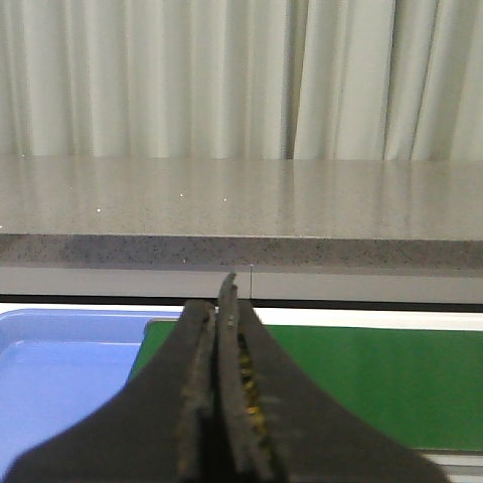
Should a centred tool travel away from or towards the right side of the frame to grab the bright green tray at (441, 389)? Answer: towards
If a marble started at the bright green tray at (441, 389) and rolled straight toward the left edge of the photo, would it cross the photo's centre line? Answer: yes
